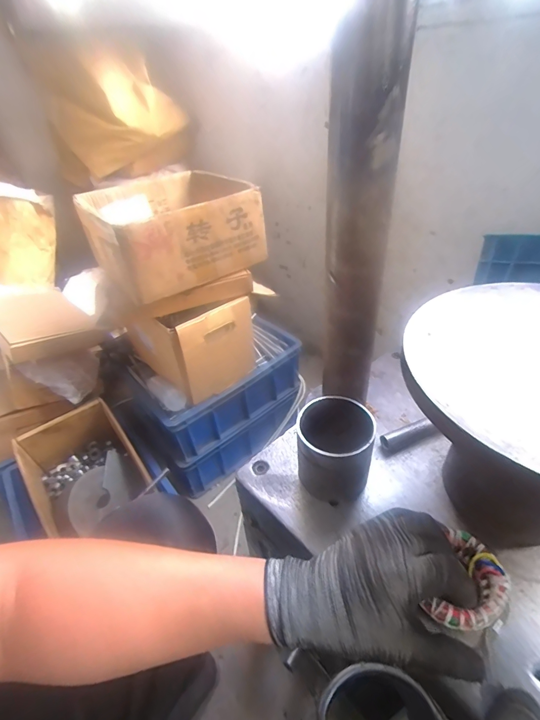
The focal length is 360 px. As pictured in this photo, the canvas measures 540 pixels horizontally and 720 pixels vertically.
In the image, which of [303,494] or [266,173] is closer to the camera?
[303,494]

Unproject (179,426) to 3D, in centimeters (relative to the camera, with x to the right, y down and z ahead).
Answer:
(-18.4, 13.5, 73.7)

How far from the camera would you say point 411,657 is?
25.9 centimetres

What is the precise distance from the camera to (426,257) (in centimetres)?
88.0

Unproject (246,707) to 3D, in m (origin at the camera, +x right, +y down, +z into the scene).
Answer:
(-0.039, 0.562, 0.587)

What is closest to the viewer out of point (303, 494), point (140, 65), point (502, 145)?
point (303, 494)

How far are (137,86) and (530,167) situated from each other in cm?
93.6

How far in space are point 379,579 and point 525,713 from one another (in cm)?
10.9

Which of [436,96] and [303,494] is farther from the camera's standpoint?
[436,96]

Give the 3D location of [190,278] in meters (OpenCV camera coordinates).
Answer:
(-0.139, -0.142, 0.632)

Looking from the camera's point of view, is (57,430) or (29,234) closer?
(57,430)

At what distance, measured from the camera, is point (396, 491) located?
43.1cm

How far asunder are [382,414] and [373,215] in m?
0.29

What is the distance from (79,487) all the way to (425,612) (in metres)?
0.64

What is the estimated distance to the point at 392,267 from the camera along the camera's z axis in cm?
94.5

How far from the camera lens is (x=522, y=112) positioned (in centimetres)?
65.3

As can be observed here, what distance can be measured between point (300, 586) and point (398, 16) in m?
0.44

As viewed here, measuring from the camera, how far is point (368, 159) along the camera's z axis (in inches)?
12.18

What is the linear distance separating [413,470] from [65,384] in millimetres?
686

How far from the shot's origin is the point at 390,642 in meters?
0.26

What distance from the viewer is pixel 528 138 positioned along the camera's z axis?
2.175 feet

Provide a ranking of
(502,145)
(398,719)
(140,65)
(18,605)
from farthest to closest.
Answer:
(140,65) → (502,145) → (398,719) → (18,605)

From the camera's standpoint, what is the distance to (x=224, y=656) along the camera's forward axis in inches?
25.26
